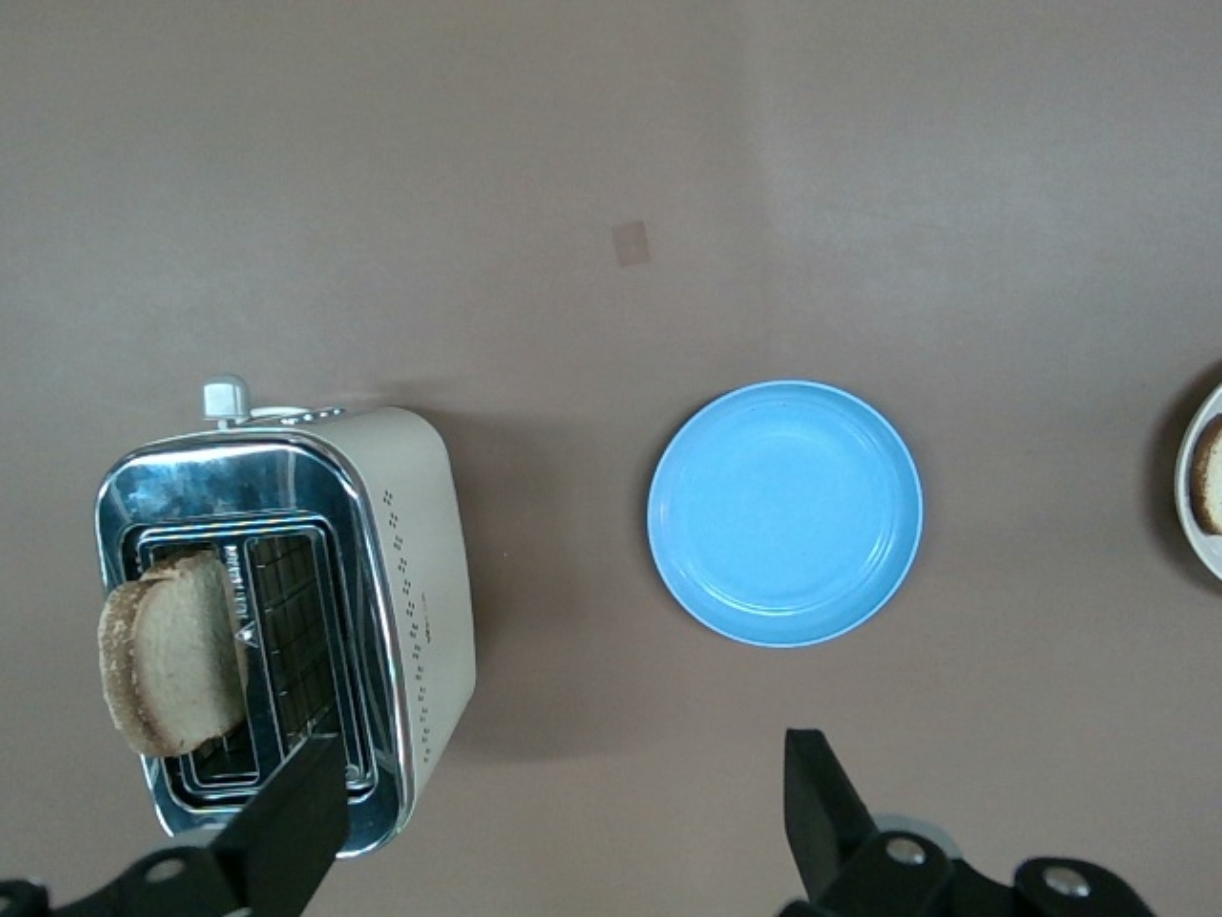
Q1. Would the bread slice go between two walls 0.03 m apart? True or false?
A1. false

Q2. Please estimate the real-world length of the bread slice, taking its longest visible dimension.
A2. 0.098 m

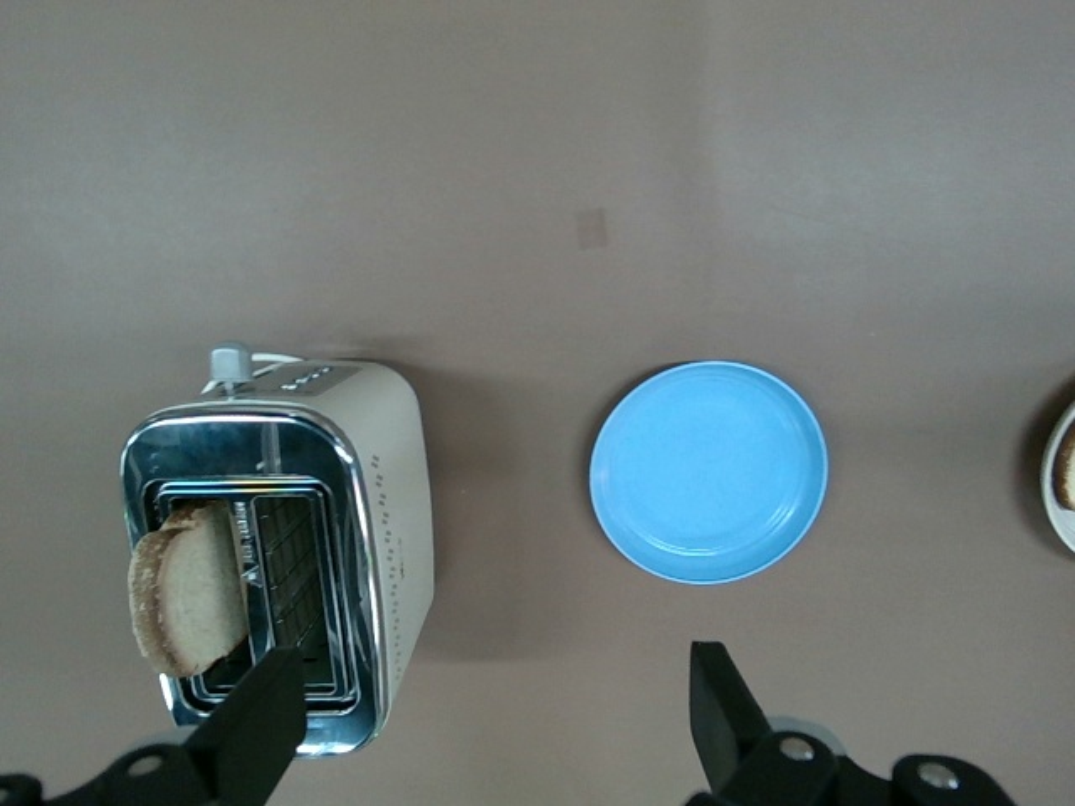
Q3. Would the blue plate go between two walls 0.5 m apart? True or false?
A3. true

